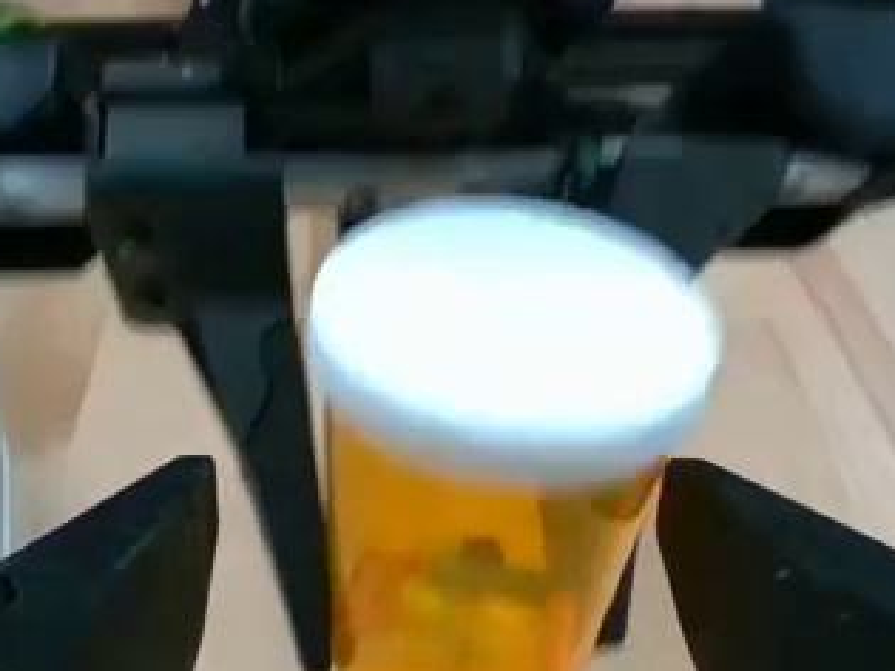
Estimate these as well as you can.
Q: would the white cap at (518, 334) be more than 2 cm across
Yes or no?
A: yes
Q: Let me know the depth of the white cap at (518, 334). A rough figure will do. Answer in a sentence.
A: The camera sees the white cap at (518, 334) at a depth of 10 cm.
